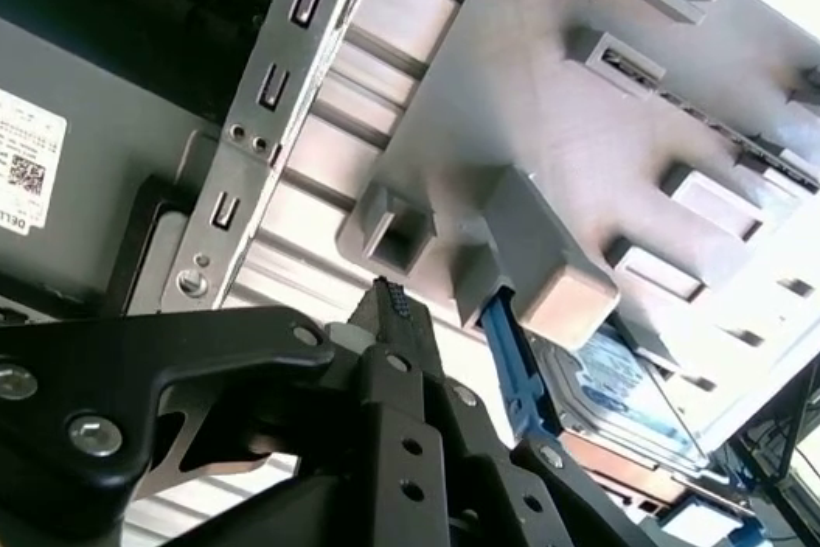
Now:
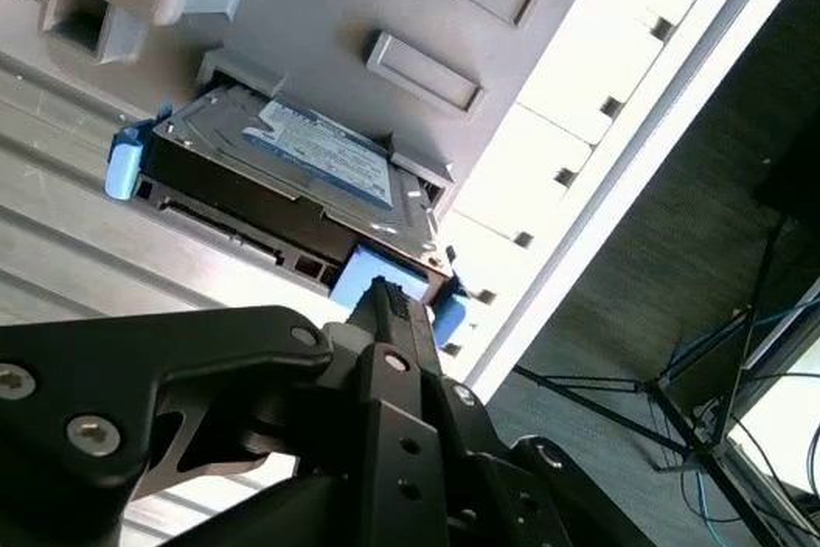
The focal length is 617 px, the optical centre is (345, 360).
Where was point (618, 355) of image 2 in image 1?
hidden
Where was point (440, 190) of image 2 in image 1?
[670, 372]
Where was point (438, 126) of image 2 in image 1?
[659, 308]
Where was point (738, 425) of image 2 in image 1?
[796, 451]
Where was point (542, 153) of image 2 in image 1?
[738, 324]
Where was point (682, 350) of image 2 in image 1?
hidden
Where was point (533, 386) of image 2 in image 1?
hidden
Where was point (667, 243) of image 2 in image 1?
hidden
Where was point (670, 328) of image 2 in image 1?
hidden
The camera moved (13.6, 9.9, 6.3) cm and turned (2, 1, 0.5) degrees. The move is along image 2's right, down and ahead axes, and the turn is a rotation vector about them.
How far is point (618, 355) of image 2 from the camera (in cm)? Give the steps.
In image 1: hidden, so can't triangulate
Estimated depth ≈ 131.9 cm
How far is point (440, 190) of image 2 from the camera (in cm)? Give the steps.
In image 1: (670, 372)
Lens distortion: small
With the camera's turn undone = (670, 372) rotated by (-2, -1, -0.5) degrees = (657, 391)
Disparity in x = 657 − 440 = 217 px
Pixels from centre = 657 − 345 = 312 px
Depth = (focal length × move right − pixels from centre × move ahead) / disparity = (617 × 13.6 − 312 × 6.3) / 217 = (8391.2 − 1965.6) / 217 = 6425.6 / 217 = 29.6 cm
